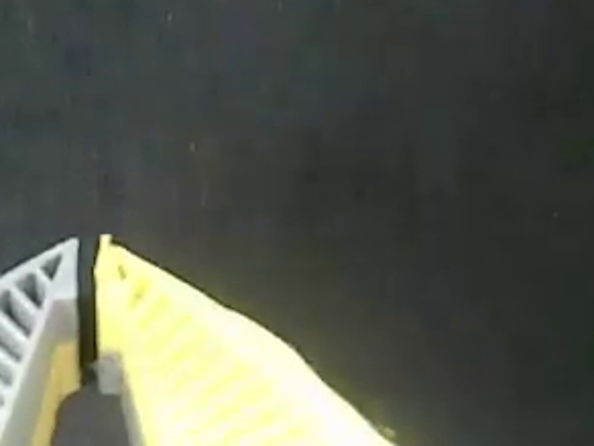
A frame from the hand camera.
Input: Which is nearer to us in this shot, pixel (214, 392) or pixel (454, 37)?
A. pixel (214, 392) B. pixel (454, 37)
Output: A
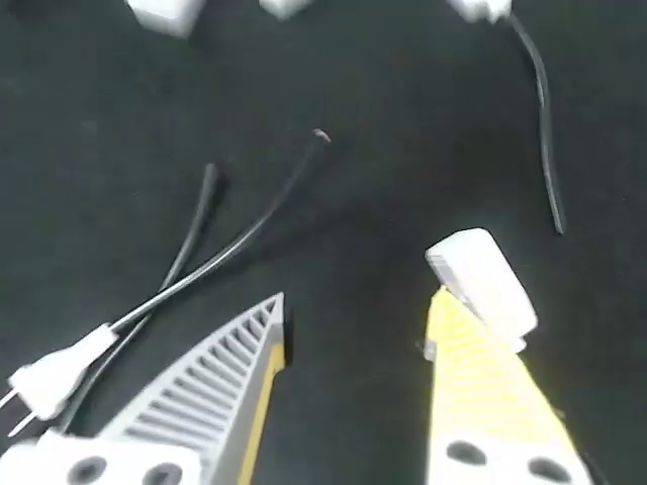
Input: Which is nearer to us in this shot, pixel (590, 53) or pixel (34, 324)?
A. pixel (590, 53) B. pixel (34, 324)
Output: B
